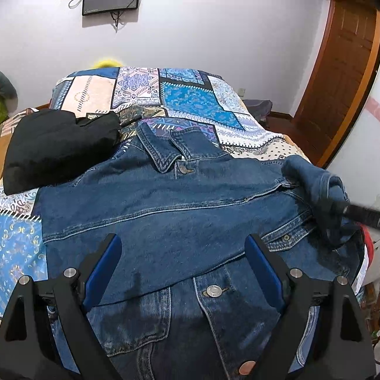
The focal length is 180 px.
### What's nearer the camera in this picture, the patchwork quilt at (192,99) or the black garment at (57,149)?
The black garment.

### Which is nearer to the camera, would you say: the point at (179,261) or the blue denim jacket at (171,204)?
The point at (179,261).

### So how far away from us is the point at (303,256) in this picture?
0.187m.

### Measure the black garment at (57,149) to the patchwork quilt at (192,99), straight line.
0.492m.

### Which is further into the scene, the point at (107,195) or the point at (197,243)?
The point at (107,195).

### Give me the range from the camera to the point at (321,197).
0.175m.

### Of the point at (220,70) and the point at (220,221), which sits deeper in the scene?
The point at (220,70).

